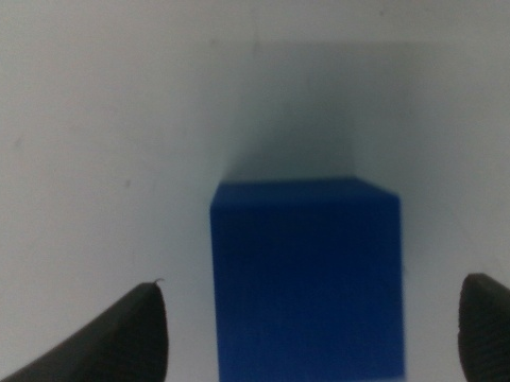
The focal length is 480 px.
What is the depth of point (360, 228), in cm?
13.7
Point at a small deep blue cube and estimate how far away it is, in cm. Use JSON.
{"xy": [307, 232], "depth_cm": 13.4}
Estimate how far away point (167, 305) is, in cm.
17.4
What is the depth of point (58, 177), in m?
0.162
